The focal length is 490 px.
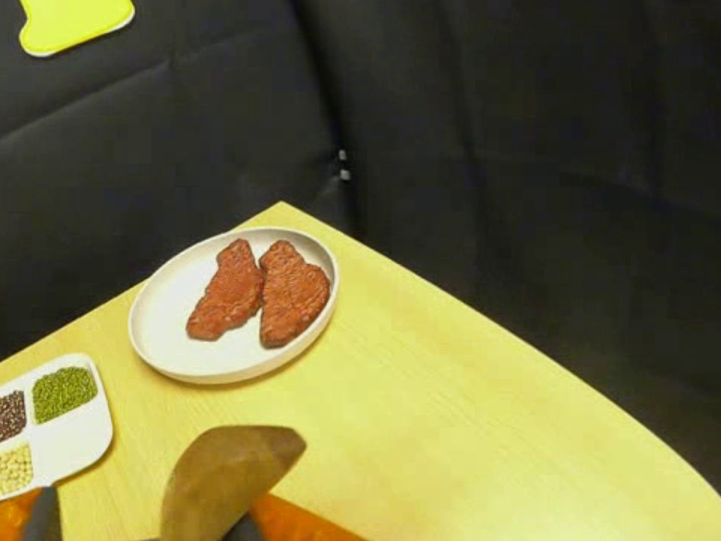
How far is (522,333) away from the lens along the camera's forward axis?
0.912 metres

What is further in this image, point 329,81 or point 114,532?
point 329,81

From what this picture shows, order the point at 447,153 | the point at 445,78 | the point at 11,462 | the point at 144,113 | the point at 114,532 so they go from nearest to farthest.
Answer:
1. the point at 114,532
2. the point at 11,462
3. the point at 144,113
4. the point at 445,78
5. the point at 447,153

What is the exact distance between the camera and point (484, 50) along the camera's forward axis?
63.3 cm

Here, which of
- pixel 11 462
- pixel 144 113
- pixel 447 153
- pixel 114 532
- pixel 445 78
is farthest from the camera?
pixel 447 153

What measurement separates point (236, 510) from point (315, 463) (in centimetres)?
21.3

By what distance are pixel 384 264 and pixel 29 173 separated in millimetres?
454

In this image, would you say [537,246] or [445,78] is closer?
[445,78]

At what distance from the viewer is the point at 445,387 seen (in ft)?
1.138

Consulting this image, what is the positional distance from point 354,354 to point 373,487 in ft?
0.424

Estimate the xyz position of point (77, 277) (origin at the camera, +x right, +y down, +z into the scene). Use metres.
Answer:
(-0.395, 0.011, 0.586)

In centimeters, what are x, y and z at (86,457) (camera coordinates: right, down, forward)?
(-20.0, 17.1, 30.2)

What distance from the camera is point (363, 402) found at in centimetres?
34.5

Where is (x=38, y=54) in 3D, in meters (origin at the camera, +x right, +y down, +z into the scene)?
(-0.366, -0.324, 0.444)

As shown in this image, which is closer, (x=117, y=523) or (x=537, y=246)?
(x=117, y=523)

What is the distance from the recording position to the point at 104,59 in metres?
0.515

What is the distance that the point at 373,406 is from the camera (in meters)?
0.342

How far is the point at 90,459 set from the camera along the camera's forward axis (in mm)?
301

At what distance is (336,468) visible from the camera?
30.2 cm

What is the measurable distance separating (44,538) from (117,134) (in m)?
0.615

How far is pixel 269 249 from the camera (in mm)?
491

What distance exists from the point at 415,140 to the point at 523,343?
525 mm

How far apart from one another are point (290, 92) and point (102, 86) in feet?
1.088
